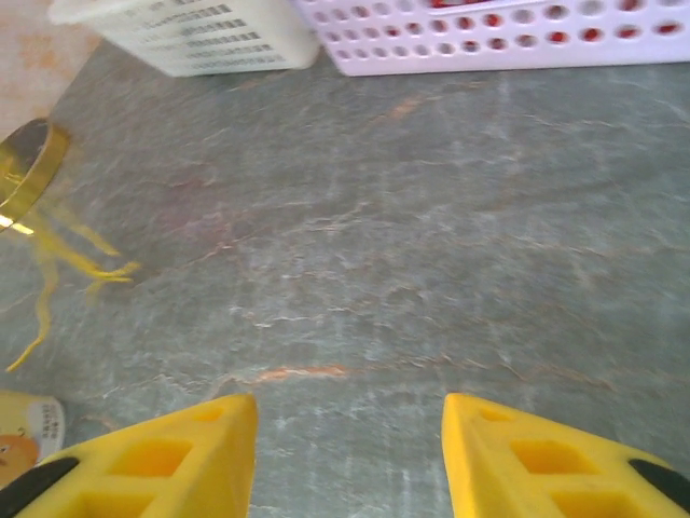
**Question:** How far away does point 123,446 sit from the point where this was shot?
a: 41 millimeters
b: 68 millimeters
**Answer:** b: 68 millimeters

**Question:** Compute the depth of point 112,286 in camera coordinates.
a: 323 millimeters
b: 175 millimeters
c: 95 millimeters
**Answer:** a: 323 millimeters

**Question:** How far is point 128,194 from where the picture was taken?
a: 374 millimeters
b: 248 millimeters
**Answer:** a: 374 millimeters

**Question:** Can you tell me which is farther away, point 378,233 or point 649,158?
a: point 649,158
b: point 378,233
**Answer:** b: point 378,233

**Question:** Any idea how far point 649,158 is from point 438,363?
a: 131 millimeters
b: 63 millimeters
**Answer:** a: 131 millimeters

